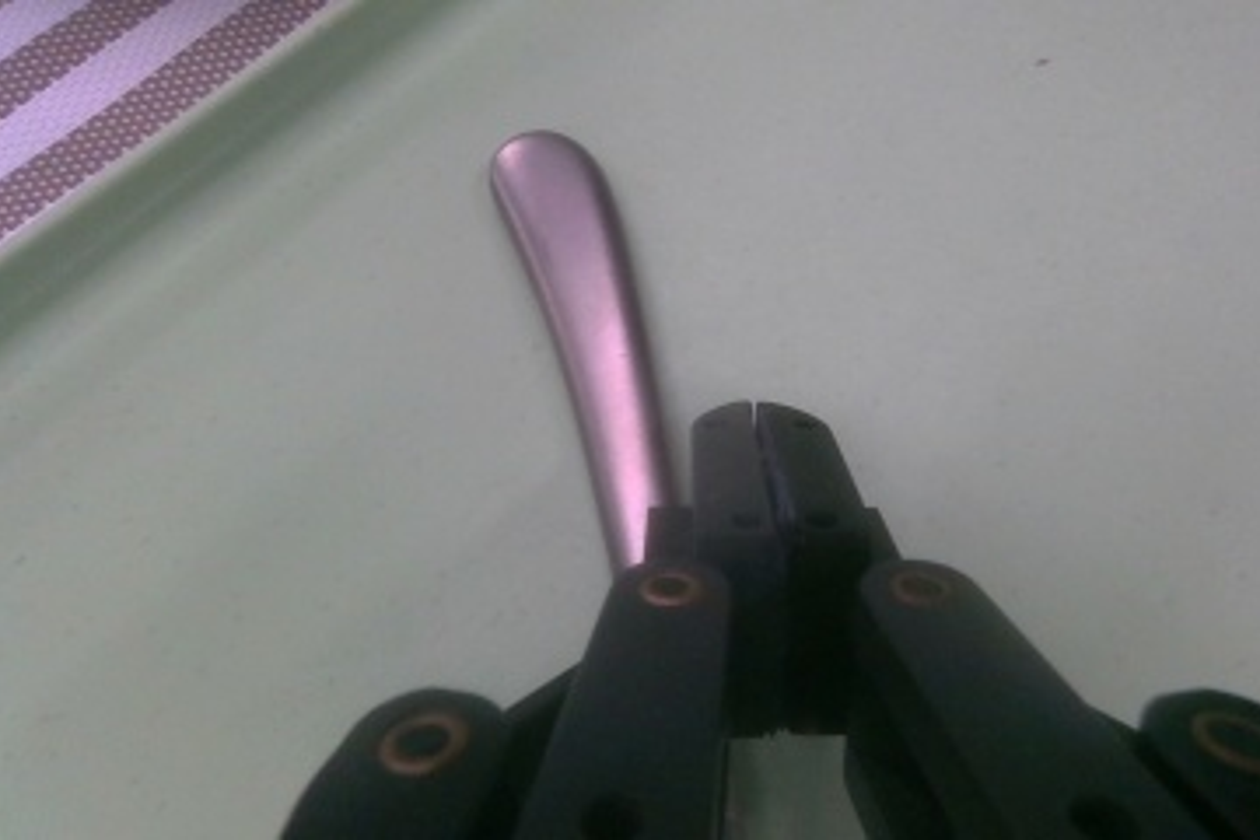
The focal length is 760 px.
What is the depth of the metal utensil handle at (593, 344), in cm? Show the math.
Real size ≈ 1.4 cm
Edges: (557, 357), (643, 329)
Size in the image = √((643 - 557)² + (357 - 329)²) = 90 px
Distance = focal length · real size / size in the image = 760 · 1.4 / 90 = 11.8 cm
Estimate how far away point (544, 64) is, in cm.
13.7
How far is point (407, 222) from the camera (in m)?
0.13
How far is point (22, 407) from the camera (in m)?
0.12
